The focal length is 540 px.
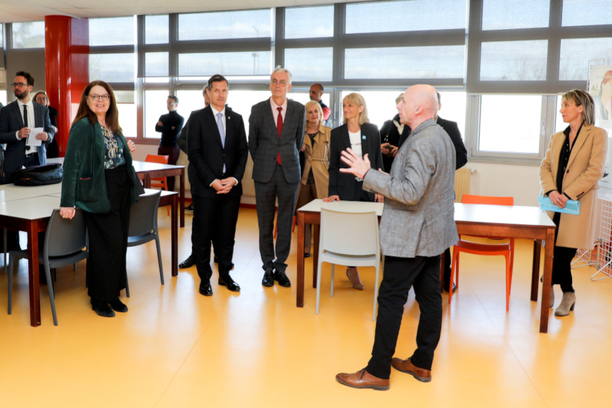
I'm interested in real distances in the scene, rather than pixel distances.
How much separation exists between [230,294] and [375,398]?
71.7 inches

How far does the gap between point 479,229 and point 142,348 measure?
7.94 feet

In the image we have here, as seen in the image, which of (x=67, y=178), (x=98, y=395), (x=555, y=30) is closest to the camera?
(x=98, y=395)

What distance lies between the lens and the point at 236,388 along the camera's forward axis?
2.97 metres

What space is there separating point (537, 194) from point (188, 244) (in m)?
4.42

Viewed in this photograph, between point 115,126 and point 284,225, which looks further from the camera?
point 284,225

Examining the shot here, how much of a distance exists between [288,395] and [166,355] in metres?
0.85

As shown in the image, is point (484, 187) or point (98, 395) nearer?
point (98, 395)

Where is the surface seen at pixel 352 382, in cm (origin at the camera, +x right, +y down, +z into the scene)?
(25, 98, 306)

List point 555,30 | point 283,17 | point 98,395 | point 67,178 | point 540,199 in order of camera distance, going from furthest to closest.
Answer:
point 283,17 → point 555,30 → point 540,199 → point 67,178 → point 98,395

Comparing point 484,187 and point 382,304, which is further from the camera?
point 484,187

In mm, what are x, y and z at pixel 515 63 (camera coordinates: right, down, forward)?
(2677, -1813, 7111)

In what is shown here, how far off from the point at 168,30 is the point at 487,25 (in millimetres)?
4930

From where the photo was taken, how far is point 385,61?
7691 millimetres

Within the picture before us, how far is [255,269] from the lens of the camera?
5205 millimetres

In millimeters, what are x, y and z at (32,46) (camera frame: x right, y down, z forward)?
(-4982, -2862, 9328)

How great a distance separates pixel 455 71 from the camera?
7.39 m

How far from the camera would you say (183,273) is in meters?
5.02

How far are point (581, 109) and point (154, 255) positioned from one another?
13.3 feet

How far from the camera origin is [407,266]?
2893 millimetres

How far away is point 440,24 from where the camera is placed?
24.2ft

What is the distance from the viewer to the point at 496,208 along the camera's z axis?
174 inches

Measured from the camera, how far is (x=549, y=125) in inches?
277
